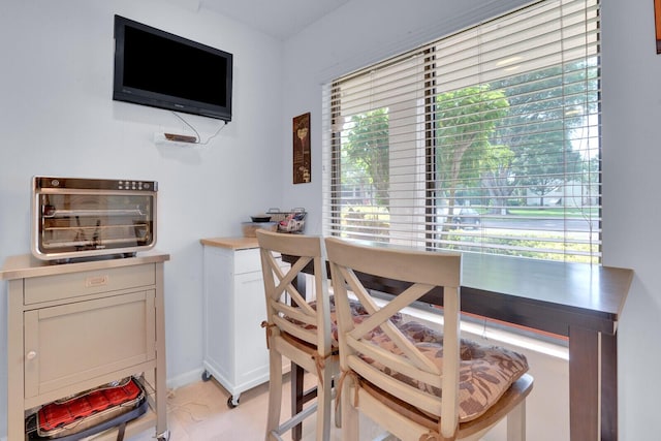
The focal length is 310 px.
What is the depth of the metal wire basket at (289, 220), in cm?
238.9
